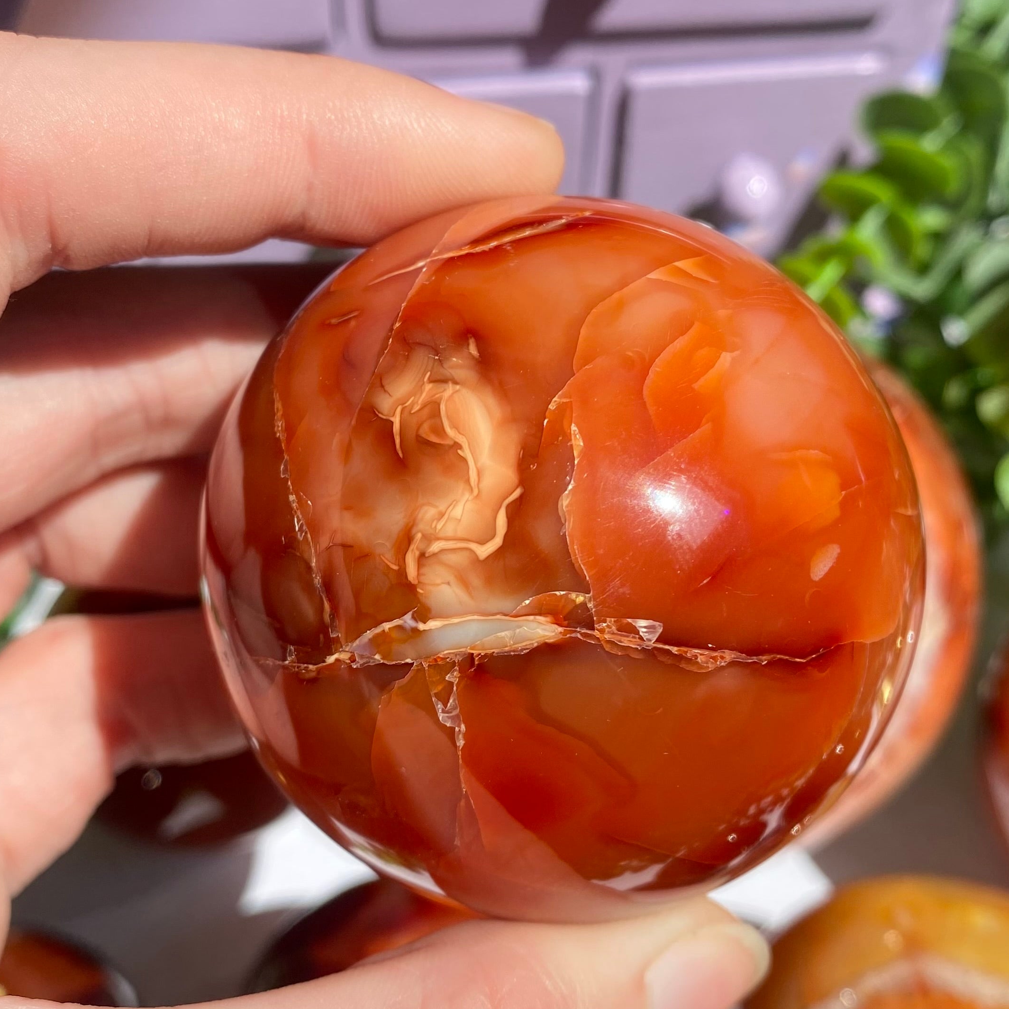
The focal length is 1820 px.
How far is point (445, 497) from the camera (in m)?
0.156
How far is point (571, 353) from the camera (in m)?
0.157
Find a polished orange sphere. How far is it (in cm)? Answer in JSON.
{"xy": [559, 559], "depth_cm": 15.4}
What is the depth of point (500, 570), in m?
0.155
